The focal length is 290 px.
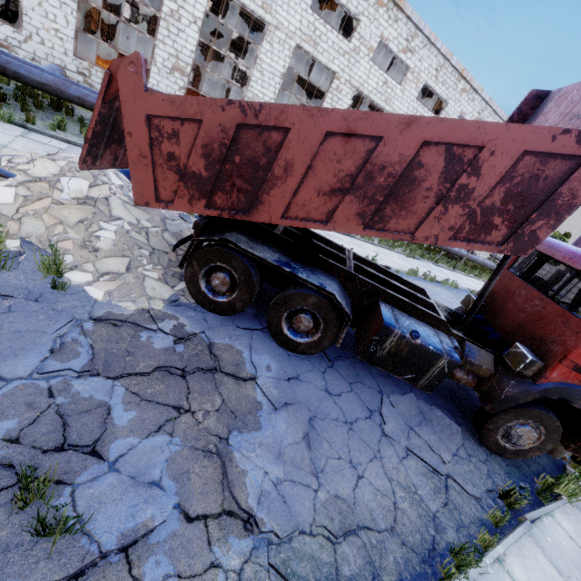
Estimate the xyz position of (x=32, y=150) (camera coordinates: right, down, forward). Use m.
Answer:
(-6.62, -3.59, 7.44)

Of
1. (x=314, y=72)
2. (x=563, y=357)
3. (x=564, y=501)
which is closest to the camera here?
(x=563, y=357)

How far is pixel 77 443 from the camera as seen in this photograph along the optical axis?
271 centimetres

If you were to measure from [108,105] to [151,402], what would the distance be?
13.2ft

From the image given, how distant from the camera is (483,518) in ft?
13.6

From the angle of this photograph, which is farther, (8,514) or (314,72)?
(314,72)

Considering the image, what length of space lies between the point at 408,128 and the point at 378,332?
2.79 meters

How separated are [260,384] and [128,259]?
3147mm

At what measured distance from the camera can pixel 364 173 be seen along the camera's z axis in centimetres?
368

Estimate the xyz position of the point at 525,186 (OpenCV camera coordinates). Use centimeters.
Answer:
(282, -125, 349)

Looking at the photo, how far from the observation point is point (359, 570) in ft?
9.63

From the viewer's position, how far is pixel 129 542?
2.32 m

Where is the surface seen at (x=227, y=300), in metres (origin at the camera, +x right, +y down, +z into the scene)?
(-1.09, 0.16, 5.01)

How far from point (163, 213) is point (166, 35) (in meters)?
12.0

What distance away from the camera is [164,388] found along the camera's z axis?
12.0 ft

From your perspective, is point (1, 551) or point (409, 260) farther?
point (409, 260)

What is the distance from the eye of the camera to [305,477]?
11.5ft

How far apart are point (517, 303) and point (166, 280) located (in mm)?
6708

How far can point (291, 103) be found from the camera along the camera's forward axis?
33.5 meters

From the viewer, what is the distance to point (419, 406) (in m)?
5.68

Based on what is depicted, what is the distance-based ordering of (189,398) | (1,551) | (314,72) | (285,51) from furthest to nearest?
(314,72), (285,51), (189,398), (1,551)

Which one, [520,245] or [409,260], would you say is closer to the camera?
[520,245]

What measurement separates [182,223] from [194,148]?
346 cm
